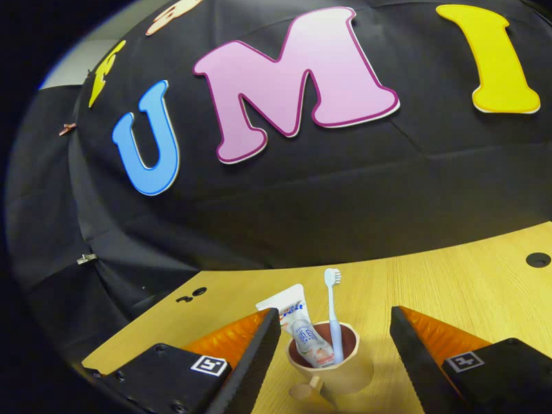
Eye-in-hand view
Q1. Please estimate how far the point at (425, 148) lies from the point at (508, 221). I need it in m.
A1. 0.267 meters.

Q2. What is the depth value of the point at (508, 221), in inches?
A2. 10.4 inches.

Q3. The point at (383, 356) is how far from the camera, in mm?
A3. 192 millimeters.

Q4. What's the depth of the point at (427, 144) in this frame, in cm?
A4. 29.9 centimeters.

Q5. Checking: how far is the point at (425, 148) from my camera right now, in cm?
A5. 30.3 centimeters.

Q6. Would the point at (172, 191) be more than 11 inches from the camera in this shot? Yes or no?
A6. Yes.

